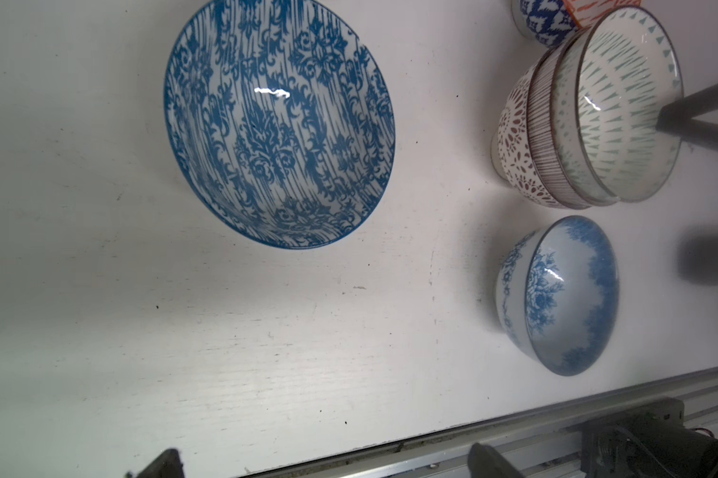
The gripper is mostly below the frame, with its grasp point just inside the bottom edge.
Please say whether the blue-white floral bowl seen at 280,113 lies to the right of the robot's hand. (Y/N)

N

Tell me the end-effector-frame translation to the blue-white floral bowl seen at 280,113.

left: 1.3 in, then up: 3.3 in, then forward: 6.4 in

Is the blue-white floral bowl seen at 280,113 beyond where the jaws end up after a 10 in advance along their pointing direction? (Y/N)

N

